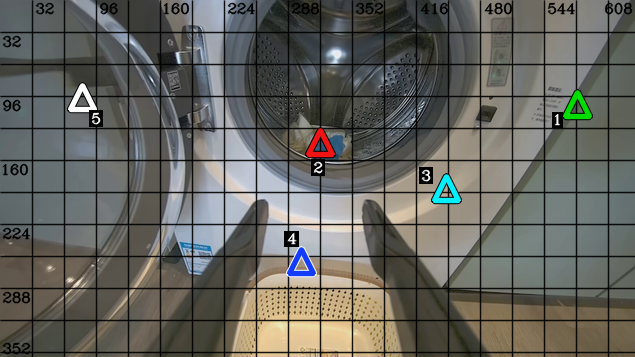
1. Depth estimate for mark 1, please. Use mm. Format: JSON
{"answer_mm": 294}
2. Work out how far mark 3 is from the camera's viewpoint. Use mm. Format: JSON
{"answer_mm": 391}
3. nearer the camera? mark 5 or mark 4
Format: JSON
{"answer": "mark 5"}
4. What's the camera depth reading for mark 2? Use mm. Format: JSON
{"answer_mm": 525}
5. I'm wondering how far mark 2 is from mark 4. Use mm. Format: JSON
{"answer_mm": 256}
